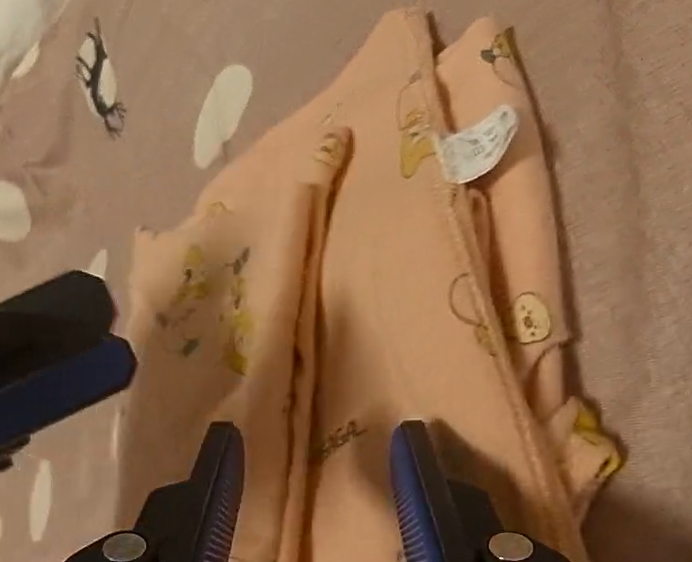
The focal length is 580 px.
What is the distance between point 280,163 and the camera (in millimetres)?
228

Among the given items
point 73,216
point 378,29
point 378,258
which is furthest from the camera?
point 73,216

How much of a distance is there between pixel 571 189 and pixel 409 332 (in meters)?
0.06

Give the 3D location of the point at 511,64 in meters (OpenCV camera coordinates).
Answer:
(0.050, -0.066, 0.164)

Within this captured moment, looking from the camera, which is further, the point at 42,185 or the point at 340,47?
the point at 42,185

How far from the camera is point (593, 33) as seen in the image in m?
0.14

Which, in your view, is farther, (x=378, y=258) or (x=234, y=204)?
(x=234, y=204)

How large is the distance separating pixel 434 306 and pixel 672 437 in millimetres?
63

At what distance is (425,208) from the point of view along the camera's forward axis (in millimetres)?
149

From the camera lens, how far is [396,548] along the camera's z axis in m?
0.14

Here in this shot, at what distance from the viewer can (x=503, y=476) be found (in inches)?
4.37

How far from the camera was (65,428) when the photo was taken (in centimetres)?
40.1

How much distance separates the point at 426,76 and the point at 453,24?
42 mm

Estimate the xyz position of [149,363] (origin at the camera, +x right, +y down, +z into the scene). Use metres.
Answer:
(-0.088, 0.037, 0.250)

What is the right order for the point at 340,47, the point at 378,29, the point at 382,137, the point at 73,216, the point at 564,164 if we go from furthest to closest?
the point at 73,216 → the point at 340,47 → the point at 378,29 → the point at 382,137 → the point at 564,164

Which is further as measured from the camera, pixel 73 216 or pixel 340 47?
pixel 73 216

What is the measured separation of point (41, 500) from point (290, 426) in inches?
13.92

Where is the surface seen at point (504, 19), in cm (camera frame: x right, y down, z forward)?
(5.5, -8.9, 17.9)

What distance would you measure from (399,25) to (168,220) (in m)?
0.21

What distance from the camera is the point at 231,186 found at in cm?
25.5

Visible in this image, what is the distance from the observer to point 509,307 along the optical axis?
0.13 meters

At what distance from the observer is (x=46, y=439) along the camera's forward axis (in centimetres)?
43.8

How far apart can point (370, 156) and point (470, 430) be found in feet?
0.33
